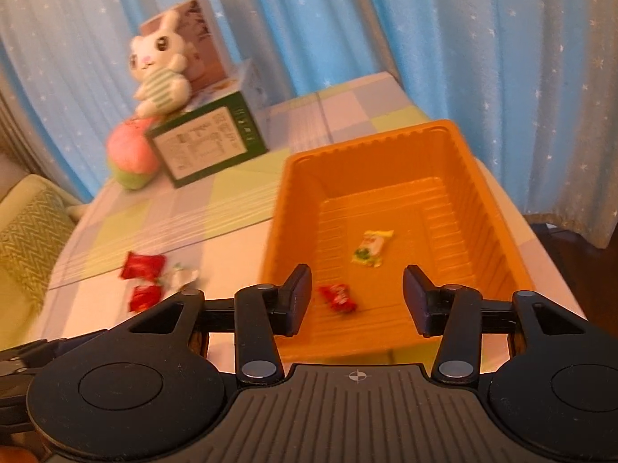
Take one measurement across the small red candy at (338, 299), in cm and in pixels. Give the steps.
Actual span ≈ 3.0 cm
Endpoints: (331, 284), (344, 312)
Span in the image = sqrt((344 - 331)^2 + (312 - 284)^2) = 31 px
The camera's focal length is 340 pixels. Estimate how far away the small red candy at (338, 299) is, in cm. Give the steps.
Distance = focal length * actual span / span in the image = 340 * 3.0 / 31 = 32.9 cm
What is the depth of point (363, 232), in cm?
38.0
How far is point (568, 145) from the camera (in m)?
0.905
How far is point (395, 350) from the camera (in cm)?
26.3
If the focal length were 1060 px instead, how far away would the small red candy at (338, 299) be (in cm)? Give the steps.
Distance = focal length * actual span / span in the image = 1060 * 3.0 / 31 = 102.6 cm
